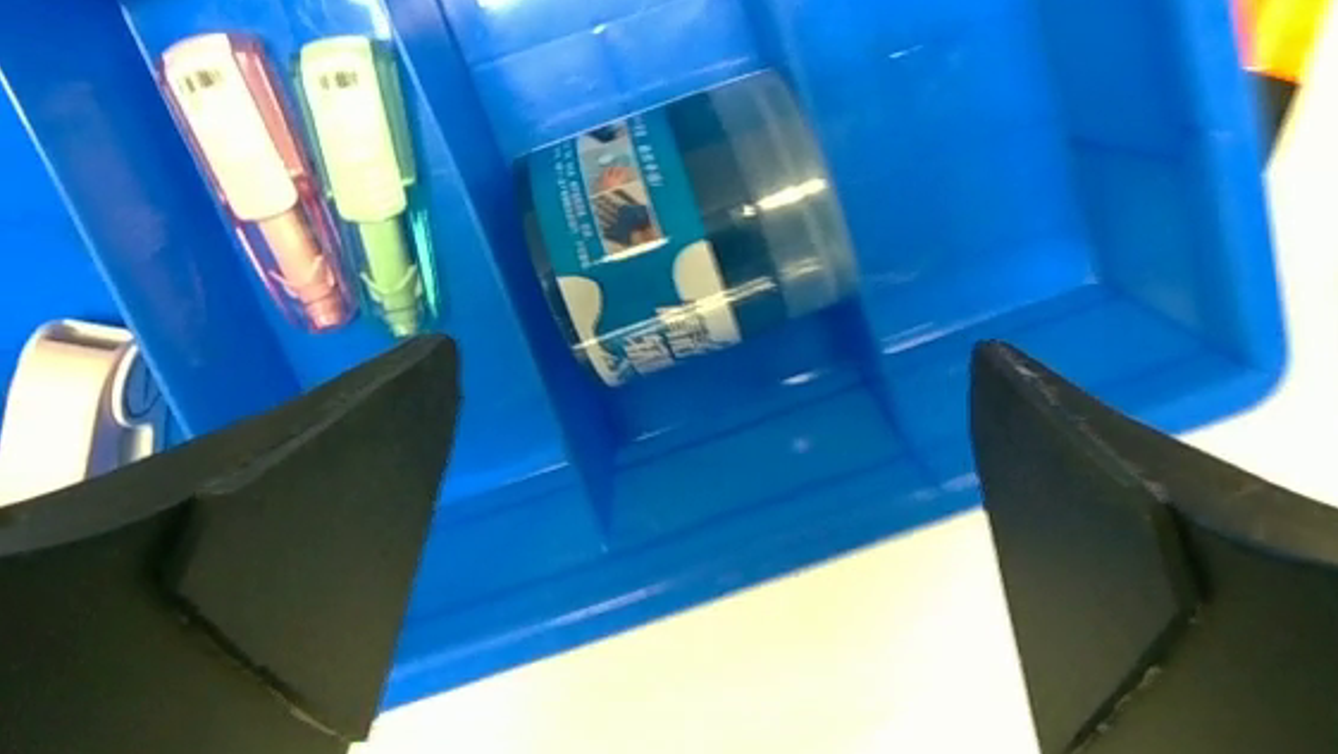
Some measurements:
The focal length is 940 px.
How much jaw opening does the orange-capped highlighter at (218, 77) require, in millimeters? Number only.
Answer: 25
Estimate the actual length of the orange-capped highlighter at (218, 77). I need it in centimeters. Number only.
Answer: 8.3
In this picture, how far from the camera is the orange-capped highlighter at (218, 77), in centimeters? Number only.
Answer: 23.9
